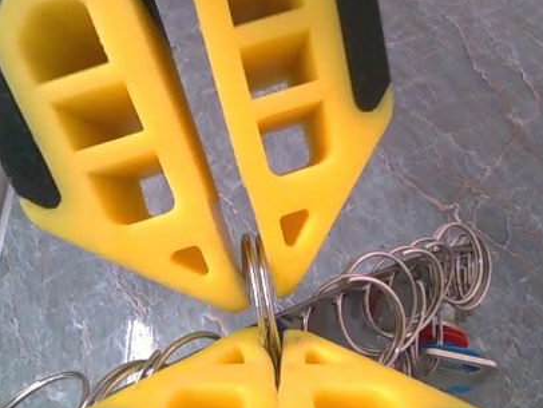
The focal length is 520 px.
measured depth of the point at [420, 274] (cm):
22.0
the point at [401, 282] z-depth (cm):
22.5
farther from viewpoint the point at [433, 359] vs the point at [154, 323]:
point at [154, 323]
